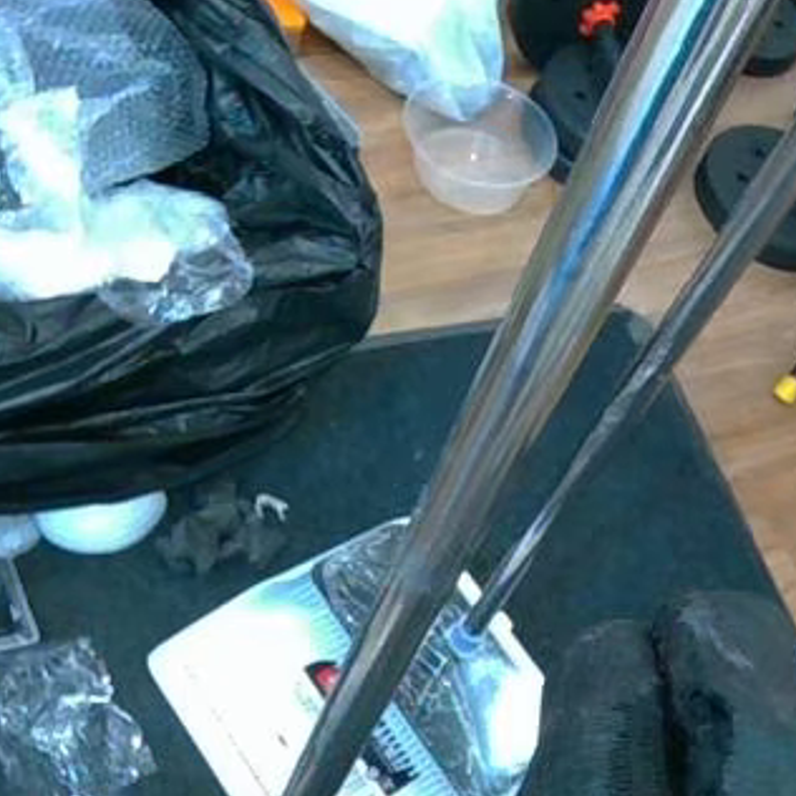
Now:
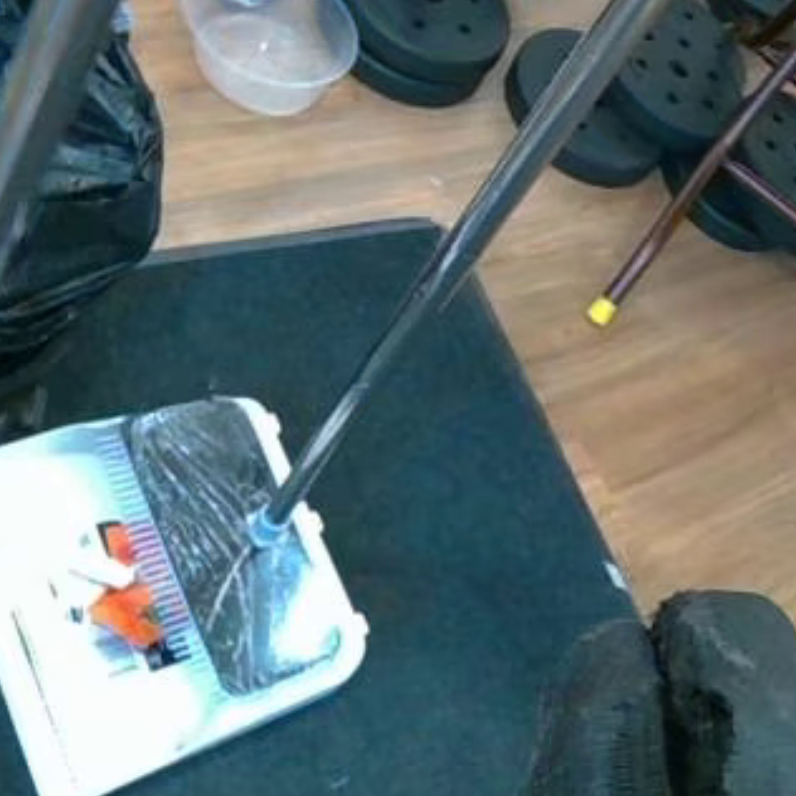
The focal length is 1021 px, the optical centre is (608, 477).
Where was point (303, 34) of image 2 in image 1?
[508, 142]
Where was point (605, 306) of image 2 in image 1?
[792, 384]
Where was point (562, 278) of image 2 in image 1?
[750, 358]
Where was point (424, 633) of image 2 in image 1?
hidden
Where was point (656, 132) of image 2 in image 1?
out of view
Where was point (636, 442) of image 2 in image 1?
out of view
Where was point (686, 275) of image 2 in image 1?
out of view
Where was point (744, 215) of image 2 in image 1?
out of view
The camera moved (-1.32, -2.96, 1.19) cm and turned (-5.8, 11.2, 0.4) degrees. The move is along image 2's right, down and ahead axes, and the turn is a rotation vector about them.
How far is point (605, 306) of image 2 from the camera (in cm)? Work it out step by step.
Same point in image 1: (792, 384)
Lens distortion: small
Corrected for the turn = (792, 384) rotated by (5.8, -11.2, -0.4) degrees = (590, 280)
Parallax in y = 280 - 306 = -26 px
Pixels from centre = 280 - 477 = -197 px
Depth = (focal length · move down - pixels from centre · move ahead) / parallax = (1021 · (-2.96) - (-197) · 1.19) / (-26) = (-3022.16 - (-234.43)) / (-26) = -2787.73 / (-26) = 107.2 cm
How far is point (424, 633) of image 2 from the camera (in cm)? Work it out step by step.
Same point in image 1: hidden, so can't triangulate
Depth ≈ 83.8 cm
